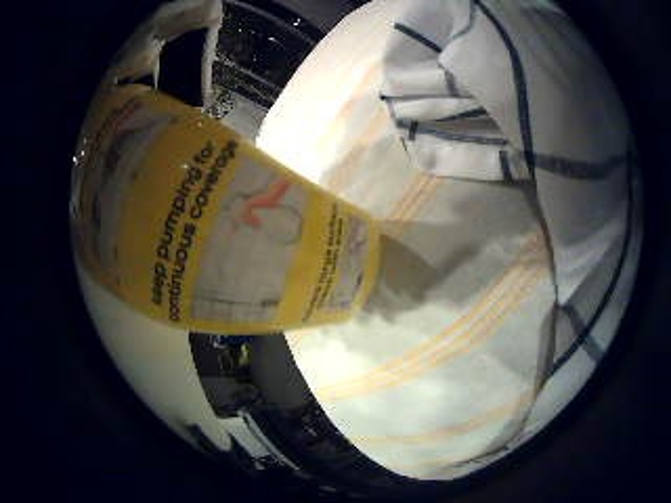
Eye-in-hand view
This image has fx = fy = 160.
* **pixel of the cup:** no cup visible
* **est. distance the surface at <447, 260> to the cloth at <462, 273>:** 0.9 centimeters
